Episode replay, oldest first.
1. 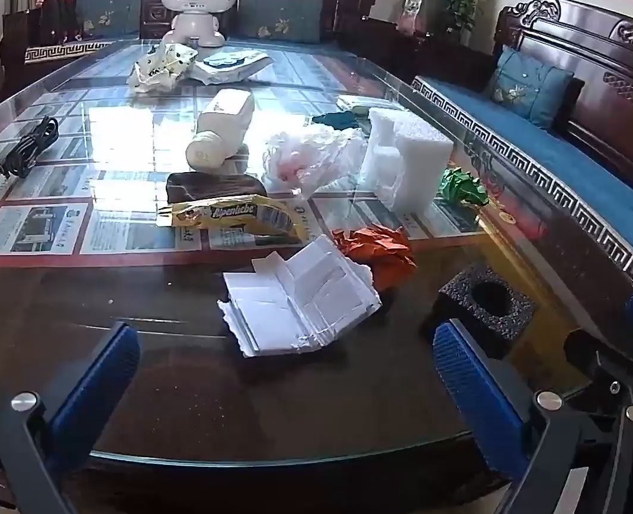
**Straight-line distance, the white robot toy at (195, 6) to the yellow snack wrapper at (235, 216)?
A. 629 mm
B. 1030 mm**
B.

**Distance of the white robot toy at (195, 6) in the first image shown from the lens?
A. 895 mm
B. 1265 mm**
A.

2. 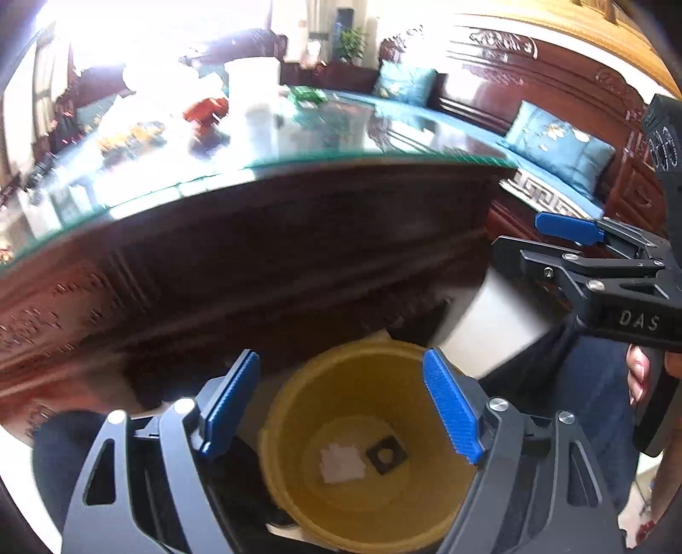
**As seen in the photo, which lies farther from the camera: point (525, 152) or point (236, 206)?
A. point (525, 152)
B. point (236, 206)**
A.

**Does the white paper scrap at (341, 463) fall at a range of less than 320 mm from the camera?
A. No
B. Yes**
A.

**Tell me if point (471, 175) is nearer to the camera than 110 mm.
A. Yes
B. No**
B.

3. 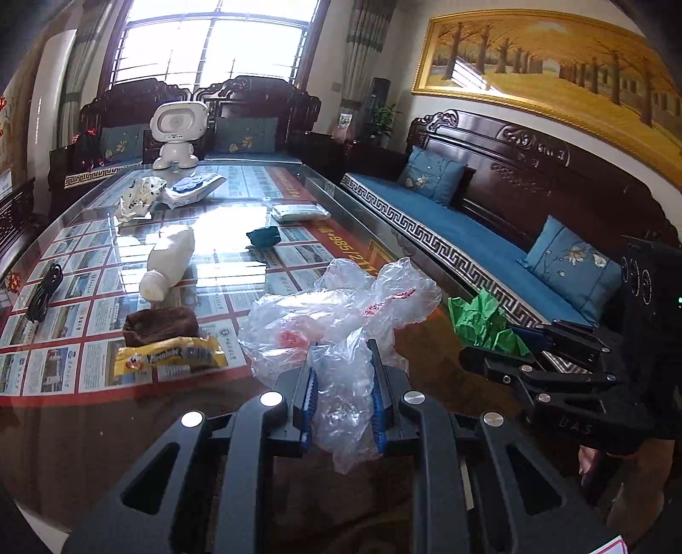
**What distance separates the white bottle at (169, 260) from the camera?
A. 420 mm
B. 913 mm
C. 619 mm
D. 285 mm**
D.

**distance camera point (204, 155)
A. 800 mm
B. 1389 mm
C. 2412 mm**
B.

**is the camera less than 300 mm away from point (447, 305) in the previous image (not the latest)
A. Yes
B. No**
B.

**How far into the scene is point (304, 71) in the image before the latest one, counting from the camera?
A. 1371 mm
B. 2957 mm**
A.

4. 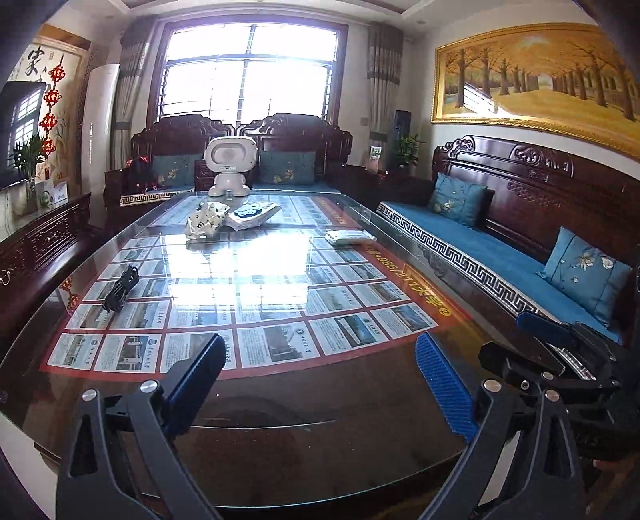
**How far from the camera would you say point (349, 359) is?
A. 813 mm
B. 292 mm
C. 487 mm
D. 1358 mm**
B.

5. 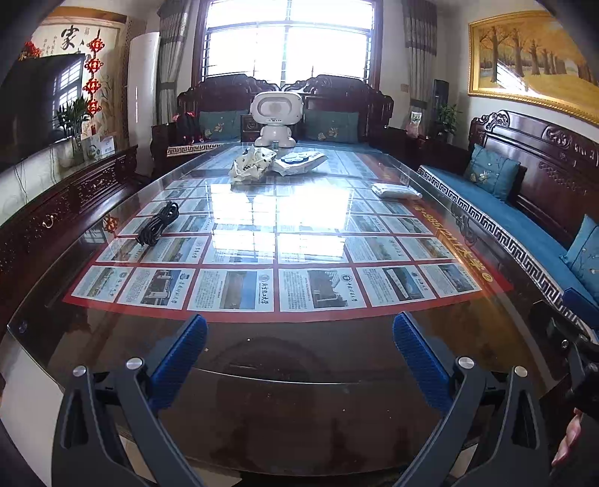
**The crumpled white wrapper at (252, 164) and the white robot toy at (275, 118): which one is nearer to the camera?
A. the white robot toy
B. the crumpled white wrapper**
B.

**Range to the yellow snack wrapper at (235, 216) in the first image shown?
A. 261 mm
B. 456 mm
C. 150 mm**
A.

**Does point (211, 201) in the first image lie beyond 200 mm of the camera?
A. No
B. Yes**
B.

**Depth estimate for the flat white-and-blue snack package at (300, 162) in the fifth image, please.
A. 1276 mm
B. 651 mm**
B.

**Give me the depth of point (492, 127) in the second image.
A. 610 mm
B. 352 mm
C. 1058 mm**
C.

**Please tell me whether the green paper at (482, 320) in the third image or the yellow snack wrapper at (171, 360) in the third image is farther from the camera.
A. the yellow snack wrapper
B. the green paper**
A.

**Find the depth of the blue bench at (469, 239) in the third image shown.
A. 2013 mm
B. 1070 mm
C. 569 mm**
B.

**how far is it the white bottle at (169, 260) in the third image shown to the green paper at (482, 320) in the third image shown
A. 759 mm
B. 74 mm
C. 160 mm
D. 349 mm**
D.

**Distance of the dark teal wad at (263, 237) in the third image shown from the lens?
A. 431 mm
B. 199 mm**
A.

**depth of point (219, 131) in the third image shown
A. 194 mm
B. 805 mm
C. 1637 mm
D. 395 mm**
C.

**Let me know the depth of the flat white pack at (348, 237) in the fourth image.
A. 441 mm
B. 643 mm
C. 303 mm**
B.

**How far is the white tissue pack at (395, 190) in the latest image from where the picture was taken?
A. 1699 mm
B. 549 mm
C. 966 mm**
B.

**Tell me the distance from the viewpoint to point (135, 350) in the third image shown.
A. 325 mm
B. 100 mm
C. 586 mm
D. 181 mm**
D.

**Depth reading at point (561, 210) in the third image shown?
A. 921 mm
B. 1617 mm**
A.

